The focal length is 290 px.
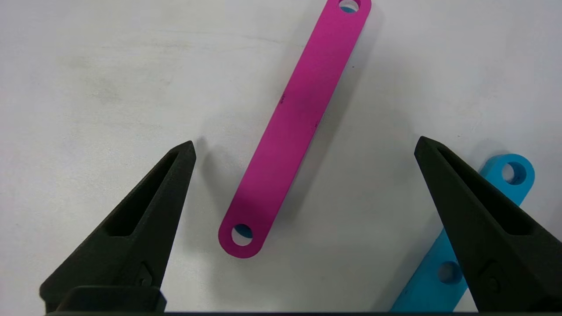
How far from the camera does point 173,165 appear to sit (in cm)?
10.6

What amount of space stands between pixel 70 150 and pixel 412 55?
6.89 inches

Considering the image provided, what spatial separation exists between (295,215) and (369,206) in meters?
0.034

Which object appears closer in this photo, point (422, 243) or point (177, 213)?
point (177, 213)

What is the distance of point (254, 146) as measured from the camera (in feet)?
0.449

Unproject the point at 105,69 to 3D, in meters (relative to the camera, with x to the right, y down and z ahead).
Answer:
(-0.090, -0.047, 0.144)

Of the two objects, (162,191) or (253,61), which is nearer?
(162,191)

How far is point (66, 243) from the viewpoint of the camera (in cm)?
13.2

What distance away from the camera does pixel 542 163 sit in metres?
0.133

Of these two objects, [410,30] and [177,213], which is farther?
[410,30]

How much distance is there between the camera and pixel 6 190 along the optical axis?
13.5 cm

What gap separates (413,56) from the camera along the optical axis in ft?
0.465

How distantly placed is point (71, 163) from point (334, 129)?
0.128 metres

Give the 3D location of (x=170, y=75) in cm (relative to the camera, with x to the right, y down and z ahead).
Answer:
(-5.7, -4.3, 14.3)

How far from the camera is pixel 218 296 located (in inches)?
5.03

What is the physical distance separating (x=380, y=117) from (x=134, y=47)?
0.129 m

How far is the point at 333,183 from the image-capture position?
134mm

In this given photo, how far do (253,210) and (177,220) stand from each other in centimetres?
3.4

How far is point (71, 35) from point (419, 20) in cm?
17.9

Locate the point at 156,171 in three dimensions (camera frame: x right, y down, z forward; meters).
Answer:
(-0.046, 0.003, 0.102)

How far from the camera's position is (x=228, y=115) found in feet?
0.457
